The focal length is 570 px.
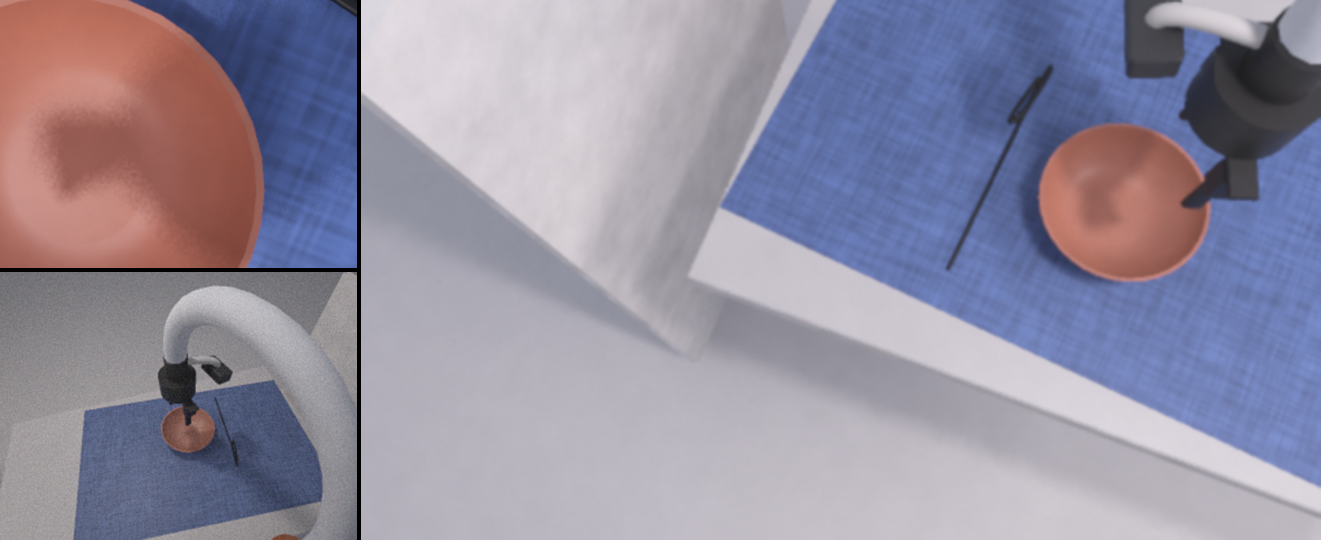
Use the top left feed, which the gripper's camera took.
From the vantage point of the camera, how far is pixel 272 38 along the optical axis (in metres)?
0.250

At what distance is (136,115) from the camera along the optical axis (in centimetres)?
24.6

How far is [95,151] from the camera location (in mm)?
247

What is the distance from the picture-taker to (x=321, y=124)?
256mm

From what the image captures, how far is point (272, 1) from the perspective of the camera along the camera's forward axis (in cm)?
24.9

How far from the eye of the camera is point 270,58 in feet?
0.825

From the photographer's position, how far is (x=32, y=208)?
0.814 ft

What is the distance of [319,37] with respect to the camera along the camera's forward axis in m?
0.252

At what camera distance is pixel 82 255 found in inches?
9.89
